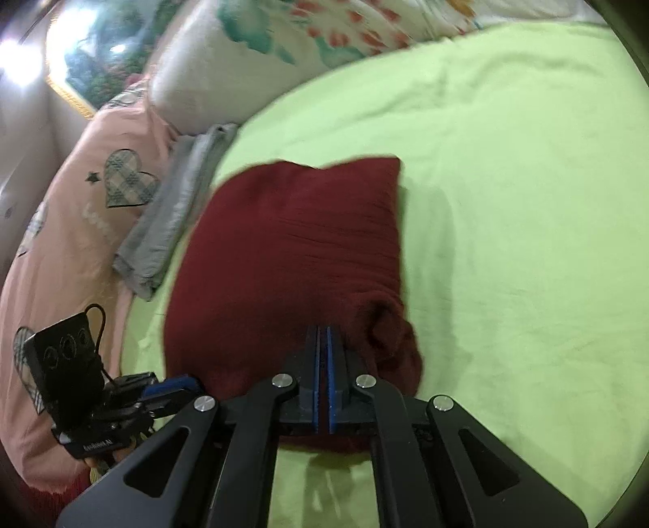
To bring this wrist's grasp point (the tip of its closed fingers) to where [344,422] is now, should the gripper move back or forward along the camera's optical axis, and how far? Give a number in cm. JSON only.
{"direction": "back", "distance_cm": 6.7}

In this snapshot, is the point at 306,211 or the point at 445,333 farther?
the point at 306,211

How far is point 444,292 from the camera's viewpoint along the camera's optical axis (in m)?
0.145

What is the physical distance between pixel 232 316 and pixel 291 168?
0.558 feet

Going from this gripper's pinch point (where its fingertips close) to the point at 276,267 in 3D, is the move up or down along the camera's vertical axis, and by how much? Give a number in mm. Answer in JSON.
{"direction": "up", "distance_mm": 36}

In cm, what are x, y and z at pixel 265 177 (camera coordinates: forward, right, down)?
(24.1, -5.8, -9.2)

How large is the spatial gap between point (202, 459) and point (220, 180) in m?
0.555

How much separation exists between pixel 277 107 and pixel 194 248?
0.431m

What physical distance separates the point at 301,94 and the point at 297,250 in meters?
0.442

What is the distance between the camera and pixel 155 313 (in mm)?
414

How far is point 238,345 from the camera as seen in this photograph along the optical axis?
14.3 cm

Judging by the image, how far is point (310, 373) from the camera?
0.081 meters

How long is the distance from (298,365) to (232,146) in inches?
24.13

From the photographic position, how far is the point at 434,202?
0.185 metres

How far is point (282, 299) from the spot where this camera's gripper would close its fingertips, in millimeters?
31

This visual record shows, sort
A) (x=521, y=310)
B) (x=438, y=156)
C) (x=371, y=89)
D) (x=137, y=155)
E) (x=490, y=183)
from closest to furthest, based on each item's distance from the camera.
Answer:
(x=521, y=310), (x=490, y=183), (x=438, y=156), (x=371, y=89), (x=137, y=155)

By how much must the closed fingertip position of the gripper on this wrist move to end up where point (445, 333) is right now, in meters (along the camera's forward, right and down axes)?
(0.001, 0.073, 0.003)

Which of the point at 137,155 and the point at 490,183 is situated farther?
the point at 137,155

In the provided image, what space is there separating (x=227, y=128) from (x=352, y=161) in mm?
520

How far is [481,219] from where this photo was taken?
147 mm

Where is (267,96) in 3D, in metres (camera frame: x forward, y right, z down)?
(0.486, -0.129, -0.410)

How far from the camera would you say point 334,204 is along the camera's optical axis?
0.169 m

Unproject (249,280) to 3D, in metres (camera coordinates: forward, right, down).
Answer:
(0.155, -0.046, 0.009)

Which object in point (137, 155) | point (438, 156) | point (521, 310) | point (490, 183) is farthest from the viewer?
point (137, 155)

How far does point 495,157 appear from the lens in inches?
6.15

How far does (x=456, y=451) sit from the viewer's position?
1.71 inches

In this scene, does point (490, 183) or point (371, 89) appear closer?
point (490, 183)
